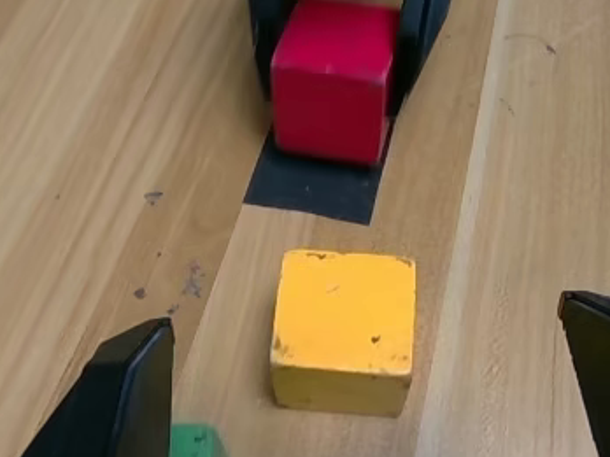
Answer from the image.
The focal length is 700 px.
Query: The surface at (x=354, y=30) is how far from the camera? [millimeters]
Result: approx. 252 millimeters
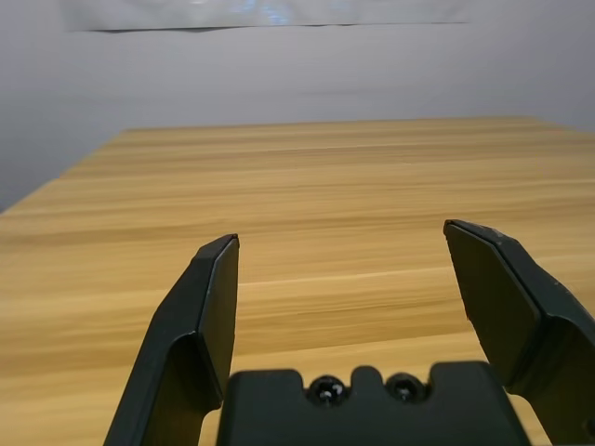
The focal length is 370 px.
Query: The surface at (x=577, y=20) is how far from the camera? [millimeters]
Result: approx. 789 millimeters
